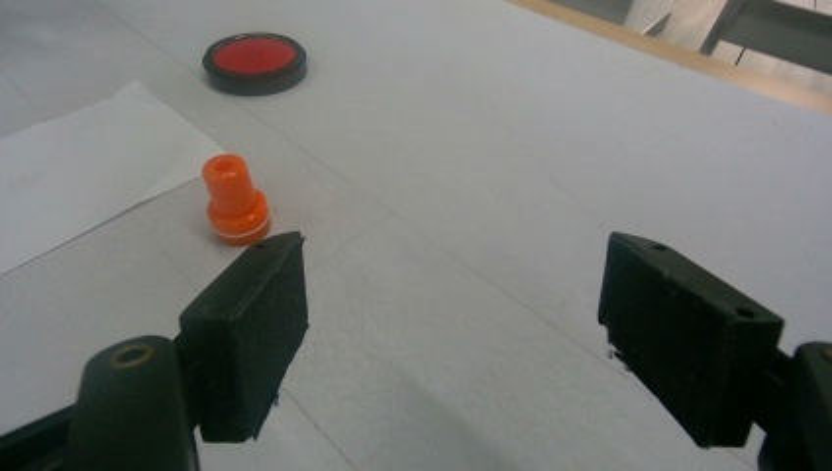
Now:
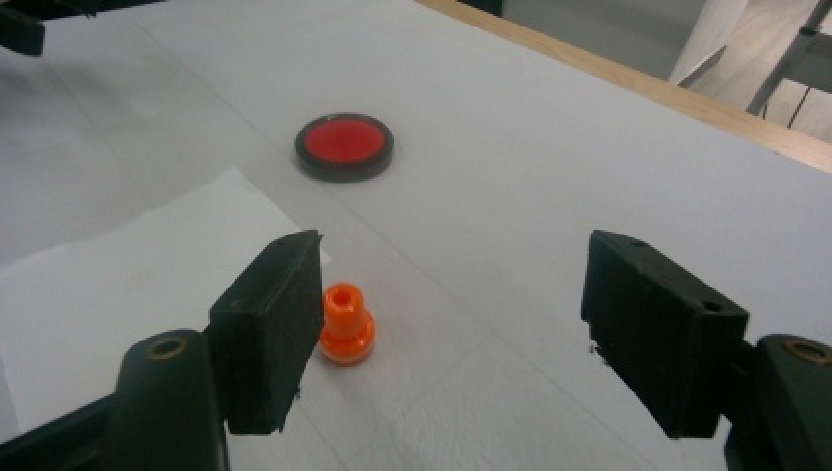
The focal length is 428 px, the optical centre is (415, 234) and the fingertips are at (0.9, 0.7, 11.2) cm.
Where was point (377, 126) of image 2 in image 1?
[289, 43]
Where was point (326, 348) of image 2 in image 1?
[216, 225]
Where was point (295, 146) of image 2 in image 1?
[201, 61]
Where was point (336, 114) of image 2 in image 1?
[247, 34]
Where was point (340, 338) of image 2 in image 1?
[229, 212]
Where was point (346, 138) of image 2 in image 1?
[255, 54]
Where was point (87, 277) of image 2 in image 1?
out of view
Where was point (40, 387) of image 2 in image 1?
out of view
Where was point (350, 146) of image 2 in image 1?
[259, 60]
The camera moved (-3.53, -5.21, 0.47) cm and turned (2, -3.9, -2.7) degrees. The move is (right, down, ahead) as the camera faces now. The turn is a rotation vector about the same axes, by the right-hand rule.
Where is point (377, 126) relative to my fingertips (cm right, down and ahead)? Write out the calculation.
Same point in image 1: (289, 43)
Lens distortion: small
Corrected for the turn = (289, 43) rotated by (-2, 3.9, 2.7) degrees = (330, 59)
Disparity in y = 59 - 126 = -67 px
Pixels from centre = 59 - 234 = -175 px
Depth = (focal length · move down - pixels from centre · move ahead) / disparity = (428 · (-5.21) - (-175) · 0.47) / (-67) = (-2229.88 - (-82.25)) / (-67) = -2147.63 / (-67) = 32.1 cm
Right of the camera = (x - centre x) · depth / focal length = (377 - 415) · 32.1 / 428 = -2.9 cm
Down from the camera = (y - centre y) · depth / focal length = (126 - 234) · 32.1 / 428 = -8.1 cm
Offset = (right, down, depth) - fingertips = (-2.9, -8.1, 32.1) - (0.9, 0.7, 11.2) = (-3.8, -8.8, 20.9) cm
Would the fingertips close on that exact spot? no
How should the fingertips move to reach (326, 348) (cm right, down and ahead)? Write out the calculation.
Same point in image 1: (216, 225)
Lens distortion: small
Corrected for the turn = (216, 225) rotated by (-2, 3.9, 2.7) degrees = (251, 232)
Disparity in y = 232 - 348 = -116 px
Pixels from centre = 232 - 234 = -2 px
Depth = (focal length · move down - pixels from centre · move ahead) / disparity = (428 · (-5.21) - (-2) · 0.47) / (-116) = (-2229.88 - (-0.94)) / (-116) = -2228.94 / (-116) = 19.2 cm
Right of the camera = (x - centre x) · depth / focal length = (326 - 415) · 19.2 / 428 = -4.0 cm
Down from the camera = (y - centre y) · depth / focal length = (348 - 234) · 19.2 / 428 = 5.1 cm
Offset = (right, down, depth) - fingertips = (-4.0, 5.1, 19.2) - (0.9, 0.7, 11.2) = (-4.9, 4.4, 8.0) cm
Would the fingertips close on that exact spot? no
